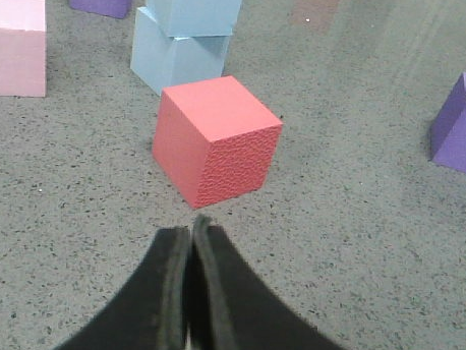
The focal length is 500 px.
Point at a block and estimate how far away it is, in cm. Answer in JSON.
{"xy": [216, 135], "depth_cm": 30.6}
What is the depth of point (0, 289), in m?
0.27
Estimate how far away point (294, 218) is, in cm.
34.8
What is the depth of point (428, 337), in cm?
29.2
